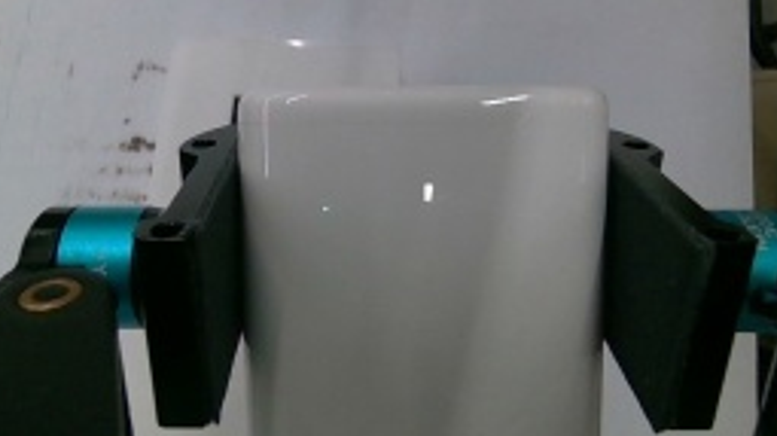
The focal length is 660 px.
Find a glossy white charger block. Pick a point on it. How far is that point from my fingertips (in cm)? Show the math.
Where the fingertips would meet: at (409, 211), depth ≈ 11.4 cm
Glossy white charger block: at (422, 190), depth ≈ 7.4 cm
Forward = object depth - fingertip depth = 7.4 - 11.4 = -4.0 cm
Right of the fingertips ≈ -0.2 cm
Down from the fingertips ≈ -0.5 cm
Distance = sqrt(forward^2 + right^2 + down^2) = sqrt((-4.0)^2 + (-0.2)^2 + (-0.5)^2) = 4.0 cm
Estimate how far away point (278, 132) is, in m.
0.074
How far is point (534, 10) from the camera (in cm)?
26.7
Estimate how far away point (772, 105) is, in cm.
37.9
